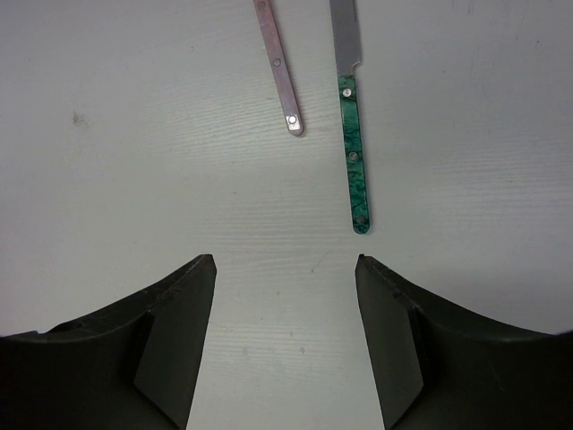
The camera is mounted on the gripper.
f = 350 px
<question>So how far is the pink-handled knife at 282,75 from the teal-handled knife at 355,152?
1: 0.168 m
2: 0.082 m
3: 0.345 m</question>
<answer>2</answer>
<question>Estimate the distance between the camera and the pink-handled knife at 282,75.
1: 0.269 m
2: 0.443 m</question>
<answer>1</answer>
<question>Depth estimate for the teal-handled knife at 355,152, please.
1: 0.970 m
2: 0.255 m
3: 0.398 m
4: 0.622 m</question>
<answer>2</answer>
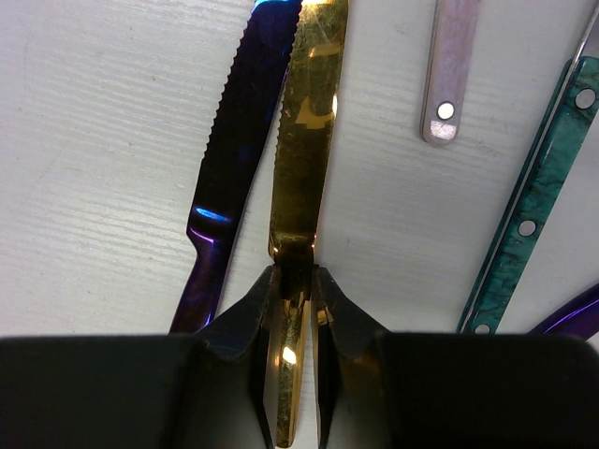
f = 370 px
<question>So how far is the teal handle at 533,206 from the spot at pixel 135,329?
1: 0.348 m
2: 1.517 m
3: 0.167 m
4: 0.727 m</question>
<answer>3</answer>
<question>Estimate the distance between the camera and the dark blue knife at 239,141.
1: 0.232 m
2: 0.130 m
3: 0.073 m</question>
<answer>2</answer>
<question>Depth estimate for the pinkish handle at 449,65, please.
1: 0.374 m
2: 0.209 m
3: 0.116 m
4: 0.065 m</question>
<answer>3</answer>
